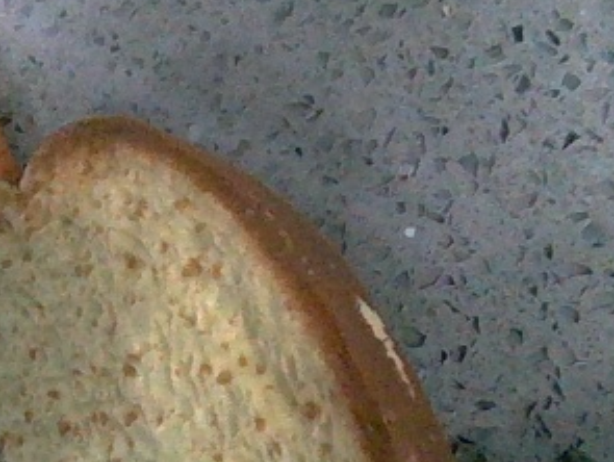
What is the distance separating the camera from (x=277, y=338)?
86mm

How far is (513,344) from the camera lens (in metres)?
0.11

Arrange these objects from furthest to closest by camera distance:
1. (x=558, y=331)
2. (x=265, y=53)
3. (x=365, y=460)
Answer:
(x=265, y=53) > (x=558, y=331) > (x=365, y=460)

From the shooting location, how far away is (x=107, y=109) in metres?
0.15

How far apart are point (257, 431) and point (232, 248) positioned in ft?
0.07

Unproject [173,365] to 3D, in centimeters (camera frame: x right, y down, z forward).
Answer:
(-1.5, 1.5, 9.2)

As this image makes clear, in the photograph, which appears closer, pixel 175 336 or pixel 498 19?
pixel 175 336

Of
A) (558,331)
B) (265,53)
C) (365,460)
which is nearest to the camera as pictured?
(365,460)

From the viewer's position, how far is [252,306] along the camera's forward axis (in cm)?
8.8

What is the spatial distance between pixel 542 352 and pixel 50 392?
64mm

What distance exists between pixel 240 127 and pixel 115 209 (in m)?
0.04

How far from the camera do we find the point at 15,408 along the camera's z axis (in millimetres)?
103

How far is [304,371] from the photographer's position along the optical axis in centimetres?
8.4

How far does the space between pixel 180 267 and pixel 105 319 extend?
1.3cm

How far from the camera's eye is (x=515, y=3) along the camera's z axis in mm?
123

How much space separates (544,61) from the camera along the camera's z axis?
119 millimetres

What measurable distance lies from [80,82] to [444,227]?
7.3cm

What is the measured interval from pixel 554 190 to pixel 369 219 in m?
0.03

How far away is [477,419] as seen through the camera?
0.370ft

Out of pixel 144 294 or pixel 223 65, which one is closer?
pixel 144 294

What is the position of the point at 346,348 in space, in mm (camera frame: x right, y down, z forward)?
(4, 12, 84)

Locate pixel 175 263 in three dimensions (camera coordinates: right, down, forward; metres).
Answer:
(-0.015, 0.004, 0.093)
